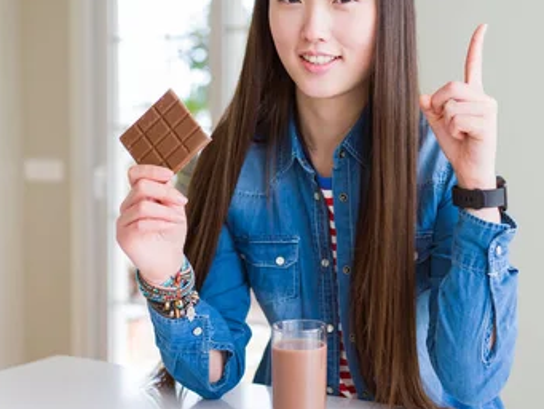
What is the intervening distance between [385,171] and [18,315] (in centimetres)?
301

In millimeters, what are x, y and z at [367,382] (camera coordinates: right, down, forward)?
(151, 279, 1299)

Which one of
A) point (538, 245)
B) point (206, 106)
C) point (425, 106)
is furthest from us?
point (206, 106)

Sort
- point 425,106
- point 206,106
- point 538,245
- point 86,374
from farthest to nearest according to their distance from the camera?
1. point 206,106
2. point 538,245
3. point 86,374
4. point 425,106

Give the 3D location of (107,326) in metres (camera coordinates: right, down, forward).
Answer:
(-0.71, 0.53, 3.65)

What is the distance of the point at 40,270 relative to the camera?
381 centimetres

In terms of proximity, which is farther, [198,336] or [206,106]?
[206,106]

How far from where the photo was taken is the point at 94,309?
3681 mm

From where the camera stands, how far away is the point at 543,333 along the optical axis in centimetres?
211

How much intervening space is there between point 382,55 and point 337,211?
0.88 feet

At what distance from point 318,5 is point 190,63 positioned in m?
2.30

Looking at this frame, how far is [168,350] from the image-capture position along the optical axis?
3.95 feet

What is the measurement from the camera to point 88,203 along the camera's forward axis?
3.65 meters

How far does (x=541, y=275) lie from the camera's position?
210cm

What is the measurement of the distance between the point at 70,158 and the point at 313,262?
2.50 meters

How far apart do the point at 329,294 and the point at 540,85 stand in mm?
1035

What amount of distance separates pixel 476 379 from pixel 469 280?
0.15 m

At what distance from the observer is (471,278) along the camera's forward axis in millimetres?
1112

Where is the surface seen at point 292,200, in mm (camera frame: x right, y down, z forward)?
(35, -7, 1379)

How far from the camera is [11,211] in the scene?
3825mm

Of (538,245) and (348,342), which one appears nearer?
(348,342)

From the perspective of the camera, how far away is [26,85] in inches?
150

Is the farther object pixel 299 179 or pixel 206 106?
pixel 206 106
